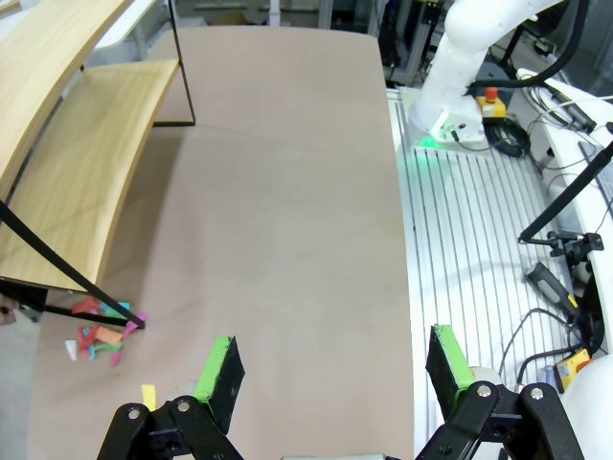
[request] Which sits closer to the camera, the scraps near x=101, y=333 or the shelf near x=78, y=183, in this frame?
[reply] The shelf
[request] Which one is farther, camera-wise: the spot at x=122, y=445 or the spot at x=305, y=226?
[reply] The spot at x=305, y=226
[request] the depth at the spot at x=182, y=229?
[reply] ~0.539 m
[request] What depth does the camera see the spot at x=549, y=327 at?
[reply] ~0.645 m
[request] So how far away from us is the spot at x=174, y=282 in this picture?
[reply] ~0.498 m
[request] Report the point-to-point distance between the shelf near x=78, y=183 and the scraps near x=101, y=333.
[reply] ~0.225 m
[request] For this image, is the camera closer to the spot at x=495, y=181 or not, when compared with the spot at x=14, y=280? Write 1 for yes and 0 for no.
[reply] 0
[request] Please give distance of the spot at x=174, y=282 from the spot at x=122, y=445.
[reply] ~0.451 m
